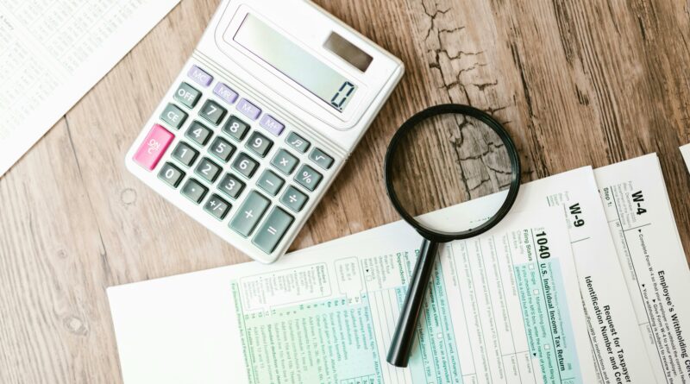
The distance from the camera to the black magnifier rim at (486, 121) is 48.0 cm.
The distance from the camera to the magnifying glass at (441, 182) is 49.2 cm.
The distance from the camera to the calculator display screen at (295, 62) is 47.5 cm.
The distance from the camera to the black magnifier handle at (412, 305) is 48.6 cm.
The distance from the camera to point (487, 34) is 49.1 cm.
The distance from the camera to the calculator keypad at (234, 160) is 47.9 cm.
